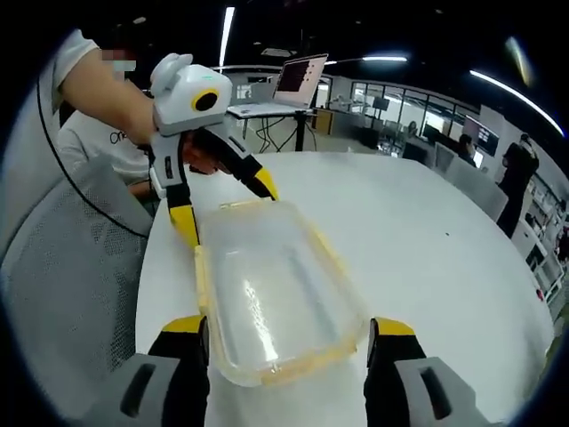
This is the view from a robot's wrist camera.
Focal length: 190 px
Along the camera's viewing axis, the laptop at (x=297, y=81) is 57.3 cm out.
The camera sees the point at (x=219, y=193) at a depth of 36.3 cm.
In this image, the depth of the point at (x=396, y=85) is roughly 349.1 cm.
The range from the camera to the point at (x=378, y=285) is 21.9 cm.
Comparing the point at (x=171, y=124) and the point at (x=417, y=298), the more distant object is the point at (x=417, y=298).
The estimated depth of the point at (x=240, y=219) from the camera is 20.8 cm.
The Euclidean distance from the laptop at (x=297, y=81) to the point at (x=219, y=193) measures 57.7 cm.
The photo places the point at (x=362, y=222) at a depth of 32.3 cm.
